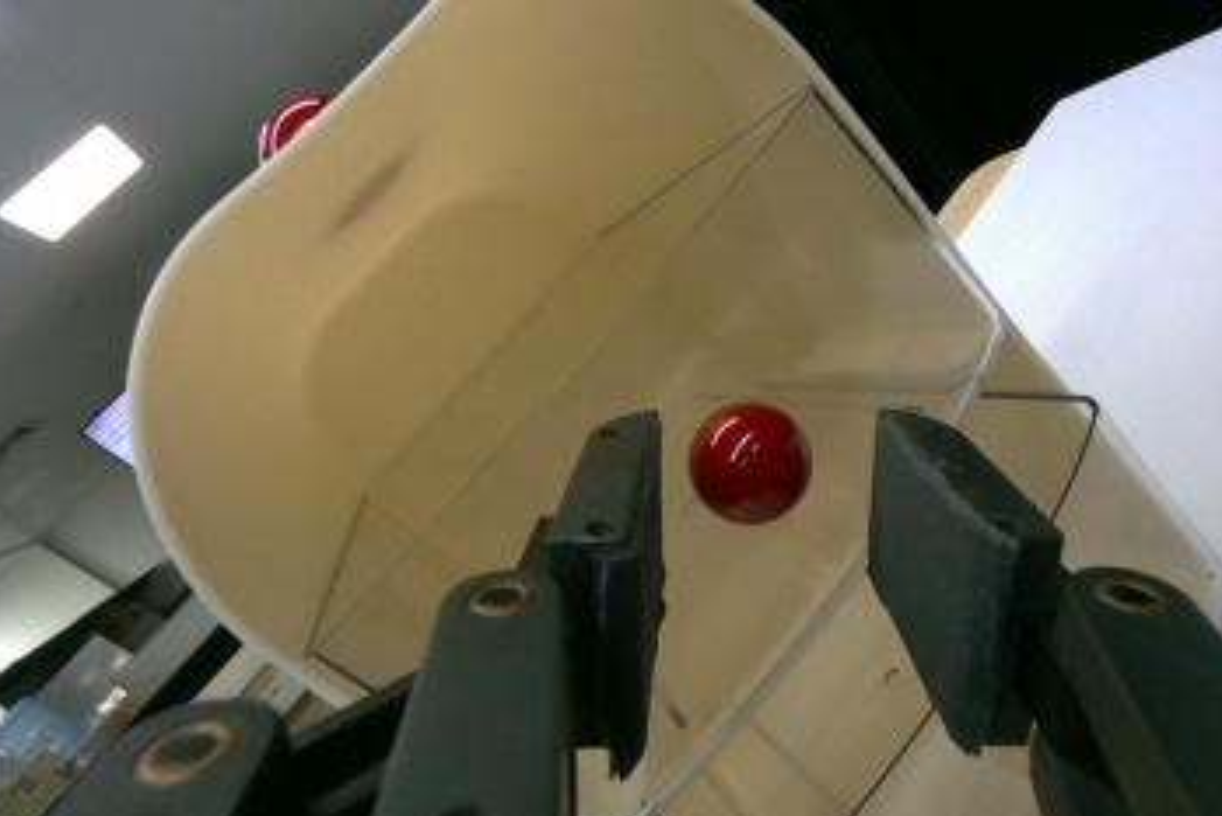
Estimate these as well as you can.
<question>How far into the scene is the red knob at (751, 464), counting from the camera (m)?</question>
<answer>0.09 m.</answer>
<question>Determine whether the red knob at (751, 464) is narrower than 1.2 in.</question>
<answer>Yes.</answer>
